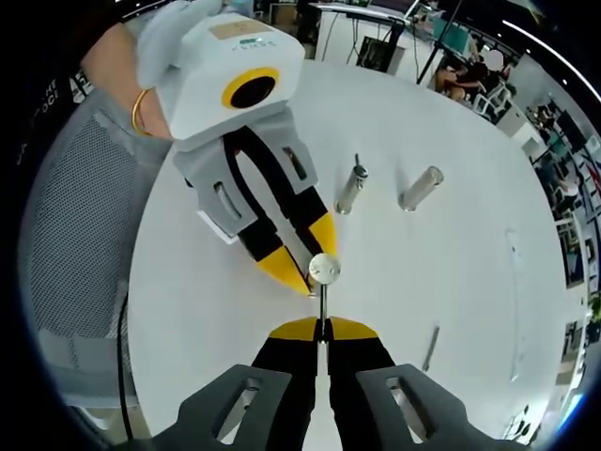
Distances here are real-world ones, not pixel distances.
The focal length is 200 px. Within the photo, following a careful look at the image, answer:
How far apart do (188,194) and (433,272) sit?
11.70 inches

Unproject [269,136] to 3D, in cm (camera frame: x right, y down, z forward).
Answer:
(-2.9, -6.1, 12.0)

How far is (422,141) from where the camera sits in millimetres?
281

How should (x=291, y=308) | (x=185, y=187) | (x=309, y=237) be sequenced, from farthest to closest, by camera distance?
(x=185, y=187) → (x=291, y=308) → (x=309, y=237)

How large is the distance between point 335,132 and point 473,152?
0.327m

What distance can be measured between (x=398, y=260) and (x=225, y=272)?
0.175 m

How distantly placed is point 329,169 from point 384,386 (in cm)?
22.0

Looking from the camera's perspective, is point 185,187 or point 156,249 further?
point 185,187

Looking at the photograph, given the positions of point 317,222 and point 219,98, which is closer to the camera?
point 219,98

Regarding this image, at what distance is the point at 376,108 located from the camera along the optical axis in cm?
29.9

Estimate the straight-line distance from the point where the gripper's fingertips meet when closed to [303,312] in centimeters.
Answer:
4.6

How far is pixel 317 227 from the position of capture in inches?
5.48

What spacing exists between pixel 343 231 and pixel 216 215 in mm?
129

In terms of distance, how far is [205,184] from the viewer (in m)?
0.103

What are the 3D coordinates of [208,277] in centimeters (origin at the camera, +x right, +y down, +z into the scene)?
(-10.1, 4.6, 16.8)

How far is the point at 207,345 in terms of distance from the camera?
14.4 cm

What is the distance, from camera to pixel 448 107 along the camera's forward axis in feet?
1.235

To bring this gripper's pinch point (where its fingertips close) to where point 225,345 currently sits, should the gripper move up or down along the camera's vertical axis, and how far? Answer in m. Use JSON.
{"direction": "down", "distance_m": 0.044}

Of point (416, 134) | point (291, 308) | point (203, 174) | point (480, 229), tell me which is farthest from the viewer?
point (416, 134)

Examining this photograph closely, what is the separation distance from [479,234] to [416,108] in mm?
289

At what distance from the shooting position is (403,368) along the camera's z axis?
0.052 metres

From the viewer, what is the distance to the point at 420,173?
249mm

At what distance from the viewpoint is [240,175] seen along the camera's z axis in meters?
0.120

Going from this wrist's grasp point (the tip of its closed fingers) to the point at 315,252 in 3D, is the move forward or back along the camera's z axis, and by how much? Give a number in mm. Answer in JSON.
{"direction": "forward", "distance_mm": 20}

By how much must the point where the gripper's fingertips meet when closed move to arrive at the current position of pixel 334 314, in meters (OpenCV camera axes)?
(0.016, 0.016, 0.044)

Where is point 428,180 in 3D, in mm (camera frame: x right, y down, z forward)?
(115, -48, 170)
